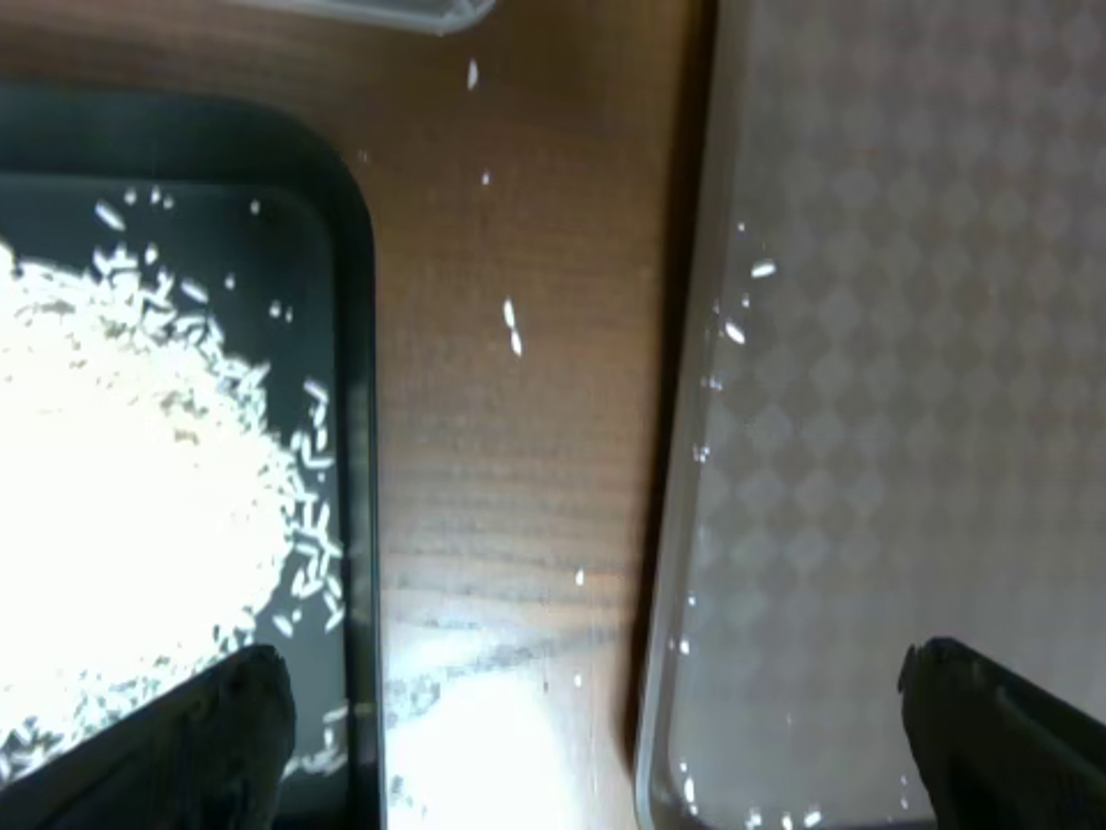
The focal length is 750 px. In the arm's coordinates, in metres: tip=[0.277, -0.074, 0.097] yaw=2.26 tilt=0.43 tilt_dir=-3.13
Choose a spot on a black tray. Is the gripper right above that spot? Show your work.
Black tray: at (51, 148)
Where the gripper would land: (474, 493)
Gap right in the picture ~ -0.091 m
Gap up in the picture ~ 0.081 m
Picture right, in the arm's axes = (cos(yaw), sin(yaw)) = (cos(2.26), sin(2.26)) = (-0.636, 0.772)
Picture up, in the arm's axes = (-sin(yaw), cos(yaw)) = (-0.772, -0.636)
Move = gap right * picture right + gap up * picture up = -0.091 * (-0.636, 0.772) + 0.081 * (-0.772, -0.636) = (-0.005, -0.122) m
Target = tip + move = (0.277, -0.074) + (-0.005, -0.122) = (0.272, -0.196) m
Distance to move = sqrt((-0.005)**2 + (-0.122)**2) = 0.122 m
Lined up (within 0.02 m)? 0.122 >= 0.02, so no
